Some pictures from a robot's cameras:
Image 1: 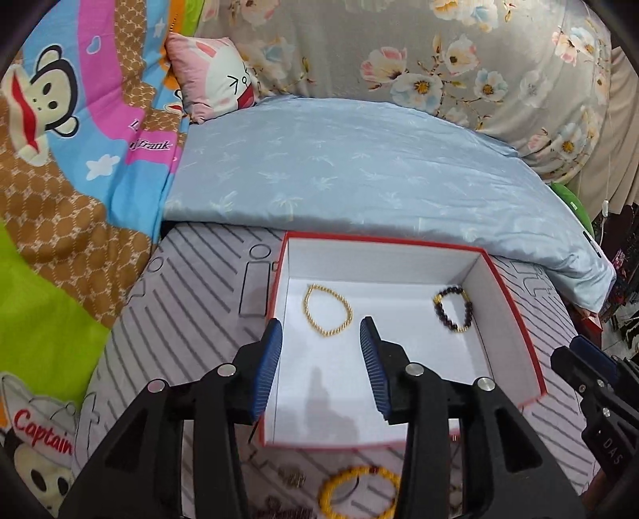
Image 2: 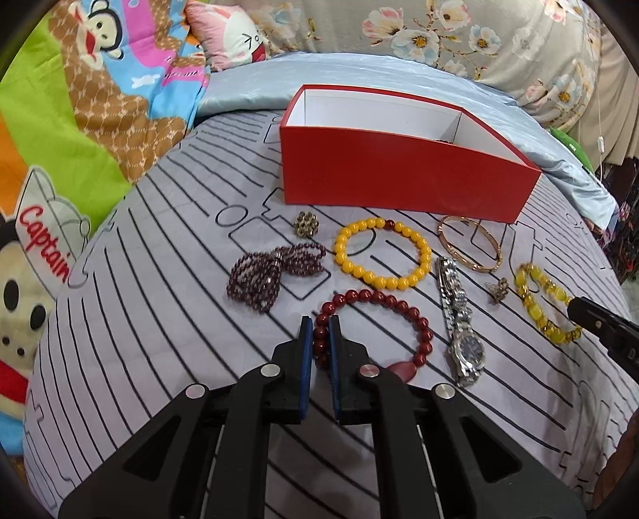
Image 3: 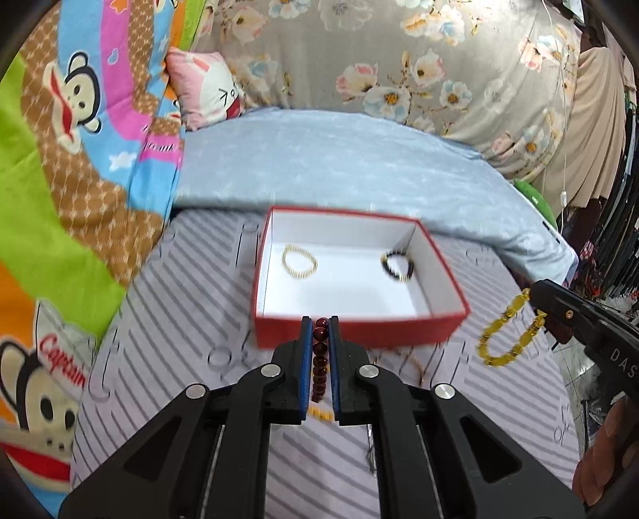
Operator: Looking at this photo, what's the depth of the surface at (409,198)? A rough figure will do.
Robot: approx. 48 cm
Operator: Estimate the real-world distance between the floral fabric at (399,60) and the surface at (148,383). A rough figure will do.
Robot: approx. 126 cm
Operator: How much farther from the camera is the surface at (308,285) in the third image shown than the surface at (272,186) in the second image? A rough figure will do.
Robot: 11 cm
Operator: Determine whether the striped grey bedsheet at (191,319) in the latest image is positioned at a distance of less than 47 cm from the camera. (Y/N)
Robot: Y
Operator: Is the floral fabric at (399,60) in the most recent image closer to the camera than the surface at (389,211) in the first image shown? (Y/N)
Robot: N
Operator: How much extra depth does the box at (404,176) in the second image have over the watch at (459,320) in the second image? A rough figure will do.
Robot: approx. 4 cm
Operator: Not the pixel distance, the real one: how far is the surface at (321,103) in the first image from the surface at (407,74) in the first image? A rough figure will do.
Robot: approx. 38 cm
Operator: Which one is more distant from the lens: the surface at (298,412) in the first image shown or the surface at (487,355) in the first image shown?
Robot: the surface at (487,355) in the first image shown
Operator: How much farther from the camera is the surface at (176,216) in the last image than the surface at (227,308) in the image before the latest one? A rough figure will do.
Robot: 27 cm
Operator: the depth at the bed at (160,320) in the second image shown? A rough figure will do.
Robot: approx. 12 cm
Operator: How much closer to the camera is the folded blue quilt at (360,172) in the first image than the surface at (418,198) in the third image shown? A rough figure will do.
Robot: 8 cm
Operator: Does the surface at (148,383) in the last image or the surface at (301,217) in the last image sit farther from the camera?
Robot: the surface at (301,217) in the last image
